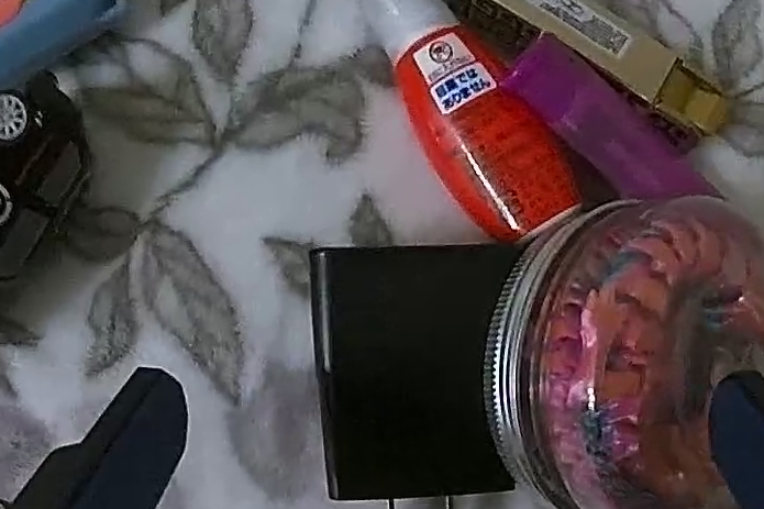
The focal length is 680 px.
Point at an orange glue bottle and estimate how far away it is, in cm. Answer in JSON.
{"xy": [490, 151], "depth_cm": 15.0}
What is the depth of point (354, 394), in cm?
12.6
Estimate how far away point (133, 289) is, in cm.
15.2
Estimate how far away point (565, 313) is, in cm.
11.6
